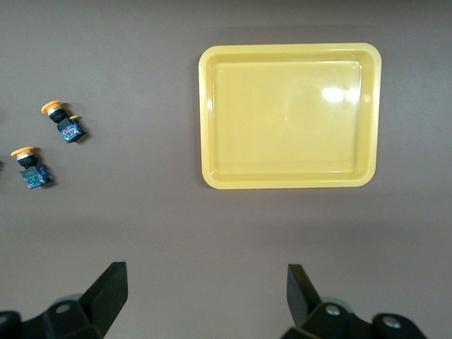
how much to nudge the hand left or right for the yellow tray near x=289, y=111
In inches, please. Probably 5.4 in right.
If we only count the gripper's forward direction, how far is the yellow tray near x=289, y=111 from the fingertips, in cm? 38.7 cm along the approach axis.
